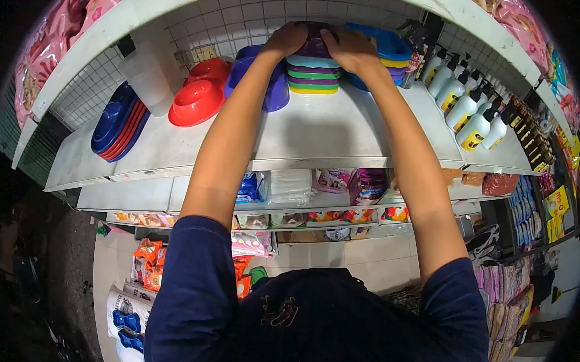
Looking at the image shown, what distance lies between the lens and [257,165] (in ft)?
1.133

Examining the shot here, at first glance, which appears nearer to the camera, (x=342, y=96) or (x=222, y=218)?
(x=222, y=218)

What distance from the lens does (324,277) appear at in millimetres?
502

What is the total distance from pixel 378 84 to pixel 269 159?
22.0 centimetres

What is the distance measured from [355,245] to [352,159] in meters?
1.198

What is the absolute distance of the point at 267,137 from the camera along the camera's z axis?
14.38 inches

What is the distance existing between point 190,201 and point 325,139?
256mm

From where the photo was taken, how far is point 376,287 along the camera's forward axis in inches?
52.36

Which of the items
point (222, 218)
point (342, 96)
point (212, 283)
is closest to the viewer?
point (212, 283)

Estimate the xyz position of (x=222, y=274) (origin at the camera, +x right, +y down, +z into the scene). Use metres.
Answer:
(-0.075, 0.102, 0.190)

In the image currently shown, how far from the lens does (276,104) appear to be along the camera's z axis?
39.2cm

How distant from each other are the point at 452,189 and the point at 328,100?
0.663 m

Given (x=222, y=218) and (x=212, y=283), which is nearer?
(x=212, y=283)

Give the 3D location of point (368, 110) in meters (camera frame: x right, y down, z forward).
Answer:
(0.173, -0.158, 0.394)

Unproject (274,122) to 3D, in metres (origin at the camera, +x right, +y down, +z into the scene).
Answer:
(-0.030, -0.118, 0.384)

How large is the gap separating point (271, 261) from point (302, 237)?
0.967ft

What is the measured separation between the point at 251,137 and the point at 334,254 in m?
1.317

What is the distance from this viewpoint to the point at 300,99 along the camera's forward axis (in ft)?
1.350

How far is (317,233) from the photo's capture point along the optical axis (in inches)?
53.81

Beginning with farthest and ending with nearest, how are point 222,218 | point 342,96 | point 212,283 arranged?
1. point 342,96
2. point 222,218
3. point 212,283

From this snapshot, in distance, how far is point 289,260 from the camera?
137.3 cm

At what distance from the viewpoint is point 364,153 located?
34.1 cm
